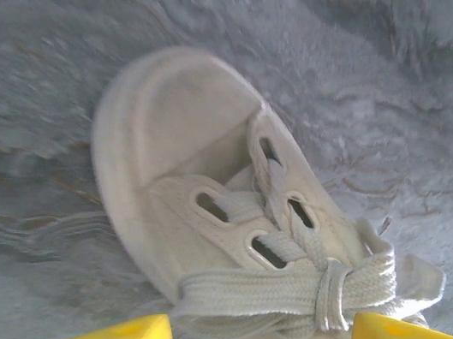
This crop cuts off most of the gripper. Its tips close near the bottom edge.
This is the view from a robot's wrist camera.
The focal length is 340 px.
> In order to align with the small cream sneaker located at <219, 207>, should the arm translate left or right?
It's left for the small cream sneaker located at <219, 207>.
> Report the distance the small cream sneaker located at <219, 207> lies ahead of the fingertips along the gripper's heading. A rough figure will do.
Roughly 0.06 meters.
